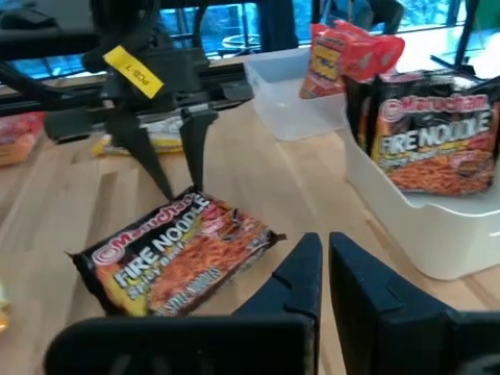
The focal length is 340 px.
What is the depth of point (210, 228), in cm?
29.1
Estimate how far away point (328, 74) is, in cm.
49.5
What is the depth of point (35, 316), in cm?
26.3
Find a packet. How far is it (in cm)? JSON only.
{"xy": [159, 266], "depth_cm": 25.8}
